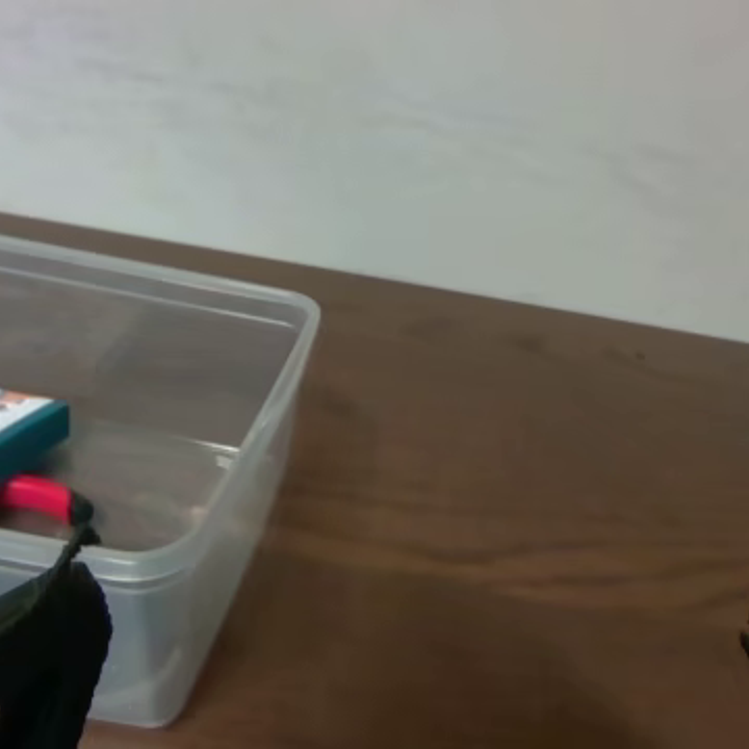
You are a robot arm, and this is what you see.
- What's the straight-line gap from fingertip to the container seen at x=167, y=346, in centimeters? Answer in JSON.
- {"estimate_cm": 29.2}
